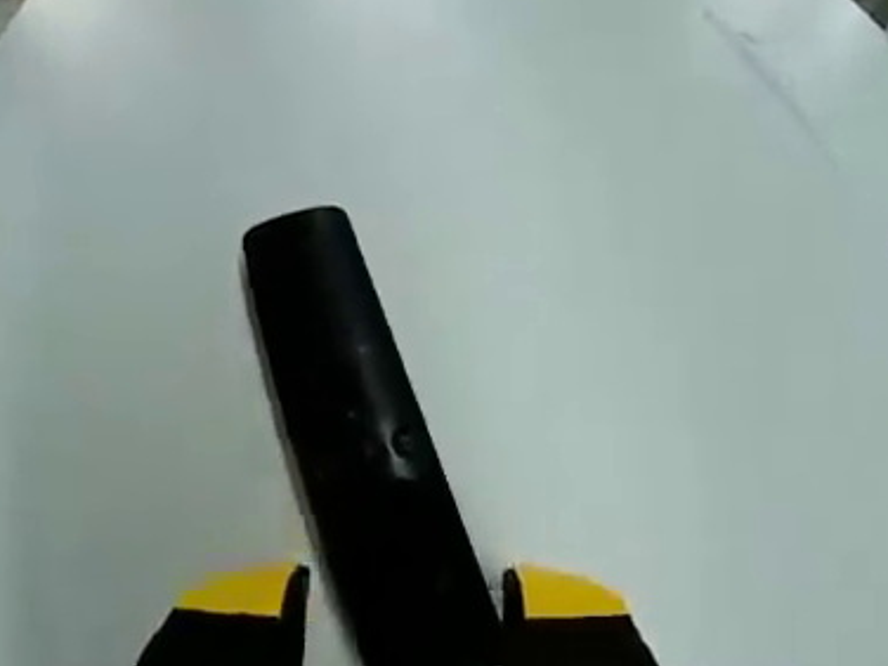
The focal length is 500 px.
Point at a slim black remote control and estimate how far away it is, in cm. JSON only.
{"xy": [407, 582], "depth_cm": 11.1}
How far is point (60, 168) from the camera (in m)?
0.199
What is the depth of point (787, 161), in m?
0.209
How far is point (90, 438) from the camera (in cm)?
14.6
